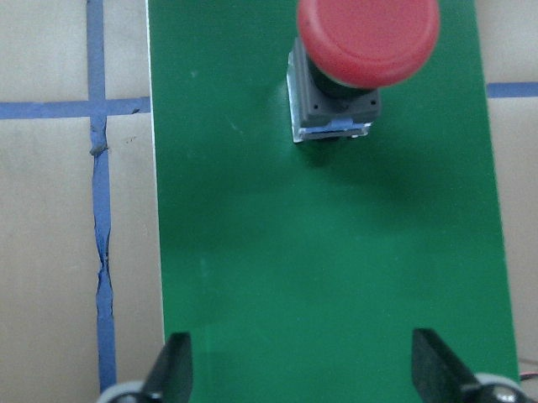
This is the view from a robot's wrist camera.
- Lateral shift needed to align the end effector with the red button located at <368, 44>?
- Roughly 1.6 cm to the right.
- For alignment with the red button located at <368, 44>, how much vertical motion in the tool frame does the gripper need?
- Just 10.7 cm up.
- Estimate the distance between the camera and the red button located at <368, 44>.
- Roughly 11.0 cm.
